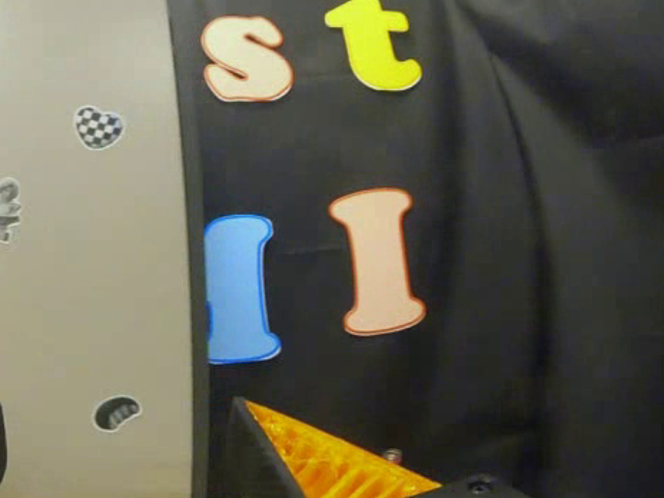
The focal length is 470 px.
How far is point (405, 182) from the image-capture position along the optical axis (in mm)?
813

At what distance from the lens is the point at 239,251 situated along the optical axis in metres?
0.743

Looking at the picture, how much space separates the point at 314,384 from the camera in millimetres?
792

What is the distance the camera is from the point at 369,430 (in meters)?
0.812

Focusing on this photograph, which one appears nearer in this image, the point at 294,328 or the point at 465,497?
the point at 465,497

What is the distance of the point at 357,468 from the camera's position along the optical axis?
112mm

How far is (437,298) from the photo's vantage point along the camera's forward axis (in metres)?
0.820

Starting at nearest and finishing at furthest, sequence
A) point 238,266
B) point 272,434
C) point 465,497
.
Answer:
point 465,497
point 272,434
point 238,266

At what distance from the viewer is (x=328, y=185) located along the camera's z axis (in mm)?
794

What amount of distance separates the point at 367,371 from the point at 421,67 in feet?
2.038

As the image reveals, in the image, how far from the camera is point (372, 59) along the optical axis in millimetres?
802

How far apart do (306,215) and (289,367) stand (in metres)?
0.292

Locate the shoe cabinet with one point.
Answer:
(12, 262)

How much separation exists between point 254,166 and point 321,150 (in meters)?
0.121

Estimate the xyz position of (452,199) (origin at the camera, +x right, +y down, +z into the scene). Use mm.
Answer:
(222, -93, 819)

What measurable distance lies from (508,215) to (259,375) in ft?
1.793

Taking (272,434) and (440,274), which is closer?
(272,434)

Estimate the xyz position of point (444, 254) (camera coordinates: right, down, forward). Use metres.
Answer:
(0.203, 0.012, 0.820)
